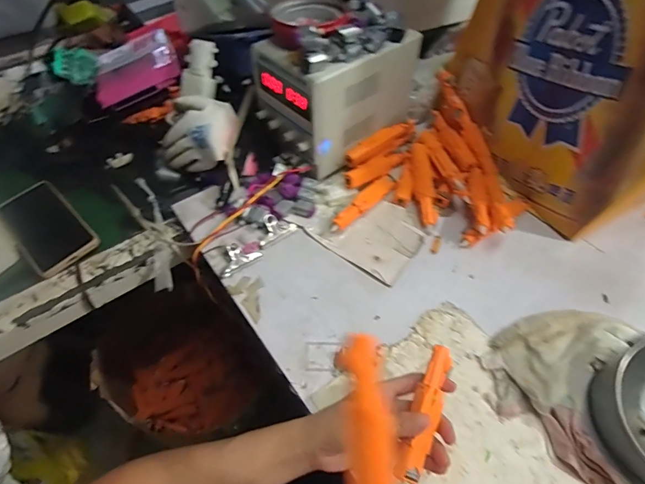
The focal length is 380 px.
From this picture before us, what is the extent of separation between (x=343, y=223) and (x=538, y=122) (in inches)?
10.60

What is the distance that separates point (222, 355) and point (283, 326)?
19.87 inches

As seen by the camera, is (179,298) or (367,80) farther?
(179,298)

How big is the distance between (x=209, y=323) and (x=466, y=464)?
0.643m

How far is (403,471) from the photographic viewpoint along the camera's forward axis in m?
0.316

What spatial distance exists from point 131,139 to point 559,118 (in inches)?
23.09

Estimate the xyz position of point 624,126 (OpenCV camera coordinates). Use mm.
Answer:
(311, -119, 393)

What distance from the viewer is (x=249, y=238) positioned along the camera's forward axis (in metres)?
0.485

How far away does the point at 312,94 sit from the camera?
1.411 ft

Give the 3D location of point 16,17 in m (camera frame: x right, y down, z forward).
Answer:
(-0.628, -0.460, 0.777)

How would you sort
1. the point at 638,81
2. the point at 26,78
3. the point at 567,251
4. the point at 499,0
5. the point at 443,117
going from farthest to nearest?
the point at 26,78 → the point at 443,117 → the point at 567,251 → the point at 499,0 → the point at 638,81

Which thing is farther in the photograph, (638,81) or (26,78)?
(26,78)

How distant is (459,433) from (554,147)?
1.155 feet

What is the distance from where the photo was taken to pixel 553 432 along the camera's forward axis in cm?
38.0

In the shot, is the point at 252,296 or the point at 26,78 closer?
the point at 252,296

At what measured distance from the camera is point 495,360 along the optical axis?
16.52 inches

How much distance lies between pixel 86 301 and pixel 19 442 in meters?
0.435

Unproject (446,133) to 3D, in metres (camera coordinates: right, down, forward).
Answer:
(0.186, -0.163, 0.568)

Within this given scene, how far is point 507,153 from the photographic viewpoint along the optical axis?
53.1 centimetres

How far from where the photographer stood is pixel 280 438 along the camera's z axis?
0.348 meters

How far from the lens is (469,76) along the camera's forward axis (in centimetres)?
53.5

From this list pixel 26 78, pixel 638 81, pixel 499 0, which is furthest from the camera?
pixel 26 78

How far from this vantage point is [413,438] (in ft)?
1.060
